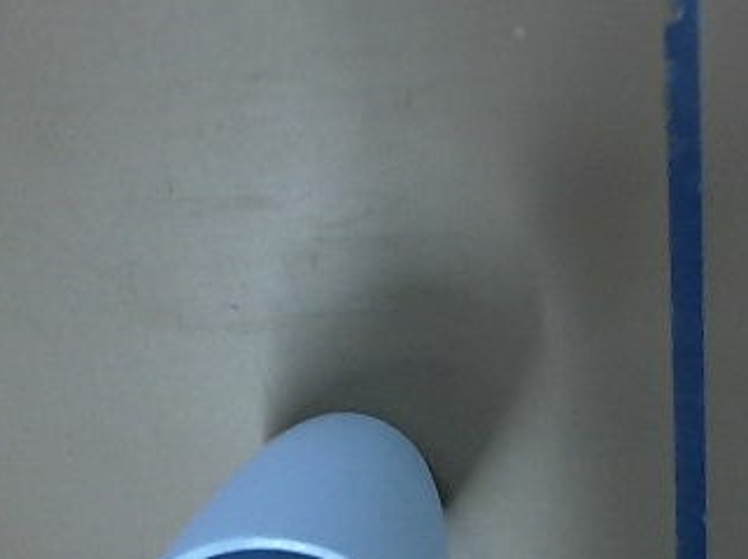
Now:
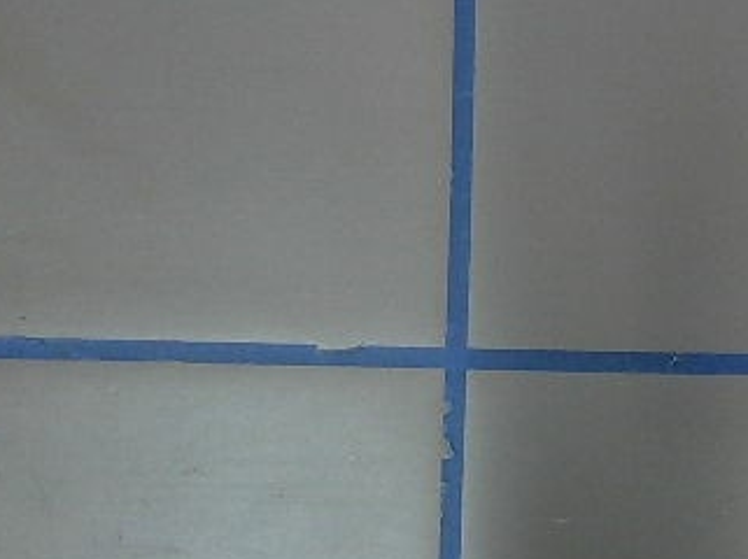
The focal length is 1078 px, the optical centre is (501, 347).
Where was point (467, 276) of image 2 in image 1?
out of view
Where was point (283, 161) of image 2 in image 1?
out of view
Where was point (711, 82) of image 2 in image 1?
out of view
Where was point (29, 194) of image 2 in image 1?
out of view
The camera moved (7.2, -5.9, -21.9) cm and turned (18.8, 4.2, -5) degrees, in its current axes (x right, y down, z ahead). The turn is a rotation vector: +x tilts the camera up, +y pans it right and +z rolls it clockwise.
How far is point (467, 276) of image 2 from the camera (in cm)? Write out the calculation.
Match in image 1: out of view, so can't triangulate
Depth by eye ≈ 49.6 cm
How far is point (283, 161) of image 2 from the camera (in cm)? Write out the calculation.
Match in image 1: out of view, so can't triangulate
Depth by eye ≈ 49.4 cm
